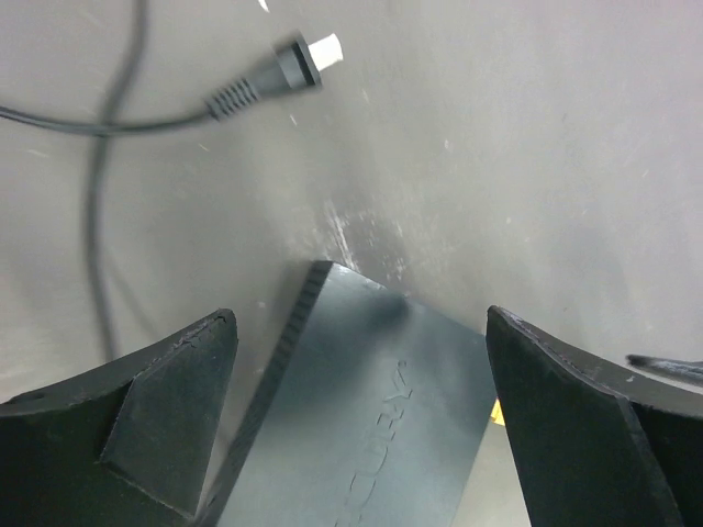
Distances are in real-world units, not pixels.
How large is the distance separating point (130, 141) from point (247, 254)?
0.062 metres

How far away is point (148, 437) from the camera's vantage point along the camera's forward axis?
0.090 meters

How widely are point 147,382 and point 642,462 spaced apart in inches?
3.60

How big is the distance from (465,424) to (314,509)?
0.073 meters

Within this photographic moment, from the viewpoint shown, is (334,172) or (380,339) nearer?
(380,339)

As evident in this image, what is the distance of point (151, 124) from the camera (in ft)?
0.546

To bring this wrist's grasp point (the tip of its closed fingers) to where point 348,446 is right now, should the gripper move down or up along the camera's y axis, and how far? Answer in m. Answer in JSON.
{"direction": "down", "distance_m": 0.053}

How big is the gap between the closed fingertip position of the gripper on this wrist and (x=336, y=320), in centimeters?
2.2

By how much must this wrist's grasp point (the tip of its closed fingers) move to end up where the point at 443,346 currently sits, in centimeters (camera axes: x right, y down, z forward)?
(3.6, 1.6, 3.6)

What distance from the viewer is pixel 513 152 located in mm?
232

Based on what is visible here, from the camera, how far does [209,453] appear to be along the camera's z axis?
12.6cm

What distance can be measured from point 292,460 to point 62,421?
11.1 cm

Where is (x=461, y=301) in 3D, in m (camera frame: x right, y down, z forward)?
(0.054, 0.019, 0.220)

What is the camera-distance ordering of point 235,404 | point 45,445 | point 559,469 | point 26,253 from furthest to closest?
point 235,404
point 26,253
point 559,469
point 45,445

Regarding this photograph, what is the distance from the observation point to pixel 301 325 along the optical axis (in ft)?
0.554

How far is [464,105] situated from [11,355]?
22.2cm

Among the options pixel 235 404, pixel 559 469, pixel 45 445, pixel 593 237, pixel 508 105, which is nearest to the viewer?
pixel 45 445

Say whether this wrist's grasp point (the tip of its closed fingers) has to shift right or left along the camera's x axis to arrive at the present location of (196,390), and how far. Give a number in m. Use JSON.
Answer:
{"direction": "left", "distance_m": 0.044}

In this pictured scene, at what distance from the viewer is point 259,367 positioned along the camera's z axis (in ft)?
0.599

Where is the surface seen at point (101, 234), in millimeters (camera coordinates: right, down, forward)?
(-97, -11, 161)

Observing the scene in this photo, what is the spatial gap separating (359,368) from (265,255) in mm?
62

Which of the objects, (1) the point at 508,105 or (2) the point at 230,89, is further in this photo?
(1) the point at 508,105

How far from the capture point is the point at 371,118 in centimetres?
20.1

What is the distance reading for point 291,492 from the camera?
0.161 m

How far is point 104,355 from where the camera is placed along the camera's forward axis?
0.529 ft

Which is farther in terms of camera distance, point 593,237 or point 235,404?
point 593,237

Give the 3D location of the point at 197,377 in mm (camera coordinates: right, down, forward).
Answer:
(-43, 31, 116)
